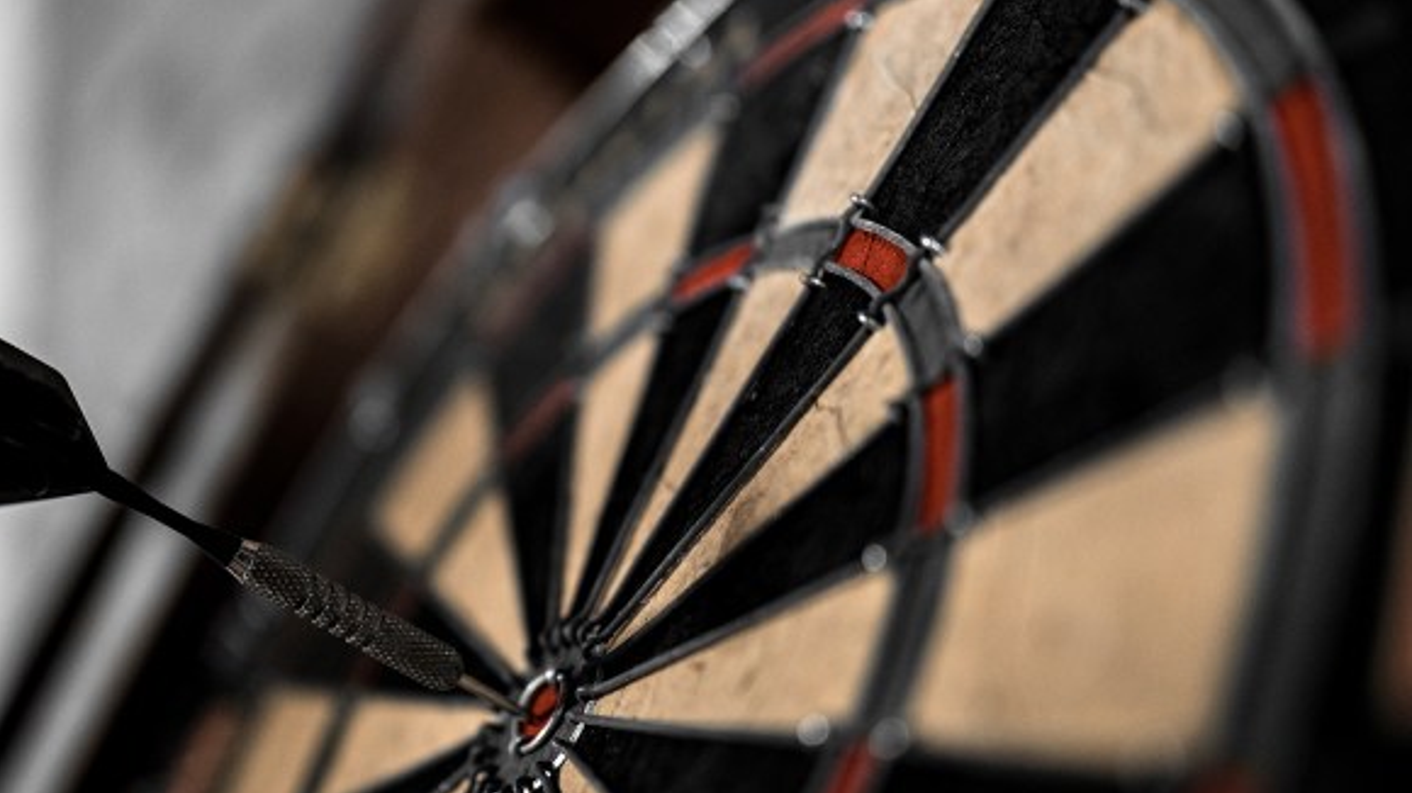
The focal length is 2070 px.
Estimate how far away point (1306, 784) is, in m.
0.31
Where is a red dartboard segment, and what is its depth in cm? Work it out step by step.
Pixel: (1315, 220)
Edges: (1301, 81), (1332, 356)
Apparent size = √((1332 - 1301)² + (356 - 81)²) = 277 px
Physical size ≈ 4.4 cm
Distance from the camera = focal length · physical size / apparent size = 2070 · 4.4 / 277 = 32.9 cm
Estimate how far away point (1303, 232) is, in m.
0.33
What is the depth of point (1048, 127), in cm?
39.2
